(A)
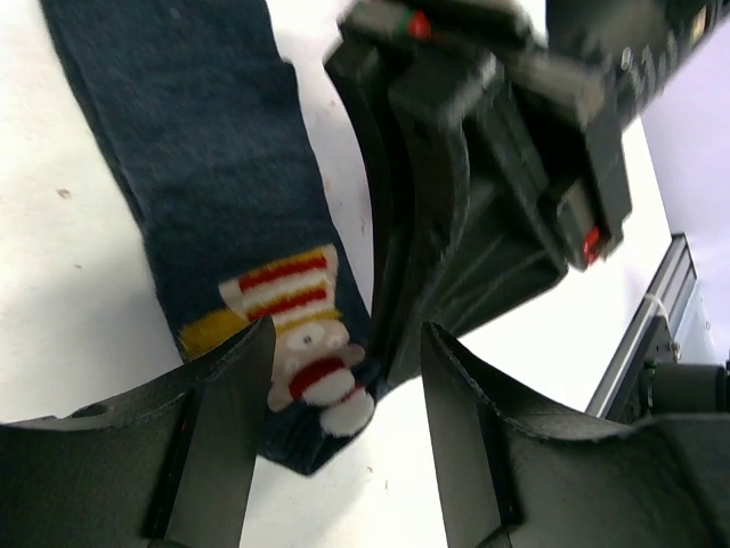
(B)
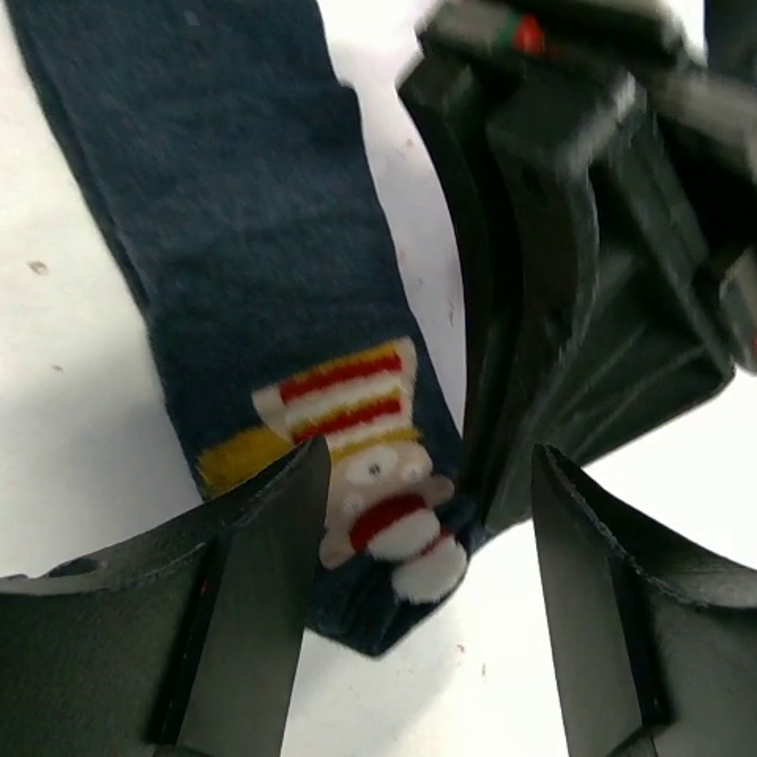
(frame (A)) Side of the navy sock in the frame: left.
